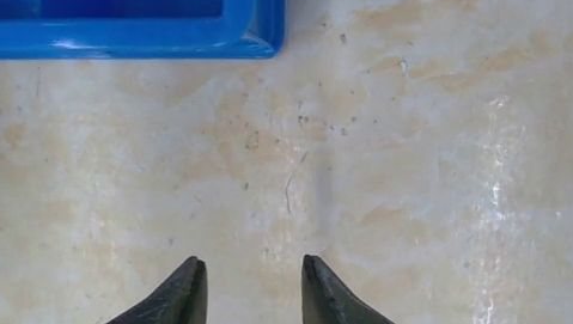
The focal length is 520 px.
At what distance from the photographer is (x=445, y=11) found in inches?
9.23

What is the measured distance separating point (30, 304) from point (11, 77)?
0.129 meters

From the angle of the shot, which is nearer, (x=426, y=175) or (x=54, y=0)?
(x=54, y=0)

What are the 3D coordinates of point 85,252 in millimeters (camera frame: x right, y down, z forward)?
(-111, 50, 278)

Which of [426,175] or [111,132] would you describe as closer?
[426,175]

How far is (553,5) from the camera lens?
0.227 metres

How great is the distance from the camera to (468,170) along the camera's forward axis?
0.786 ft

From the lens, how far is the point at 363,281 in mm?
253

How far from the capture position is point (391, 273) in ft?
0.821

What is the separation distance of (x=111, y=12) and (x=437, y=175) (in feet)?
0.573

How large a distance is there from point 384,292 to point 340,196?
5.2 centimetres

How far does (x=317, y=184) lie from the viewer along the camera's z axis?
252mm

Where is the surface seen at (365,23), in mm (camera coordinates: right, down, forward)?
(36, -63, 241)

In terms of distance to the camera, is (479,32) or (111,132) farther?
(111,132)

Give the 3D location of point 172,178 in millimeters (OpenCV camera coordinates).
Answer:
(-59, 9, 265)

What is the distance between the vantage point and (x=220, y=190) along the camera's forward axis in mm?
261

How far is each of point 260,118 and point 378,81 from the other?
0.192 ft

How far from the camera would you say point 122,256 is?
27.5cm

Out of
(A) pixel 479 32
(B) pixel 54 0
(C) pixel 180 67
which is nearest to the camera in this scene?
(B) pixel 54 0

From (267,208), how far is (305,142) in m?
0.038

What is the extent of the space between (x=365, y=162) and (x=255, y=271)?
0.079m

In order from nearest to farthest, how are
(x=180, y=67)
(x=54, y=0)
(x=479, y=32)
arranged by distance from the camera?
(x=54, y=0) < (x=479, y=32) < (x=180, y=67)

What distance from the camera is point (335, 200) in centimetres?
25.1
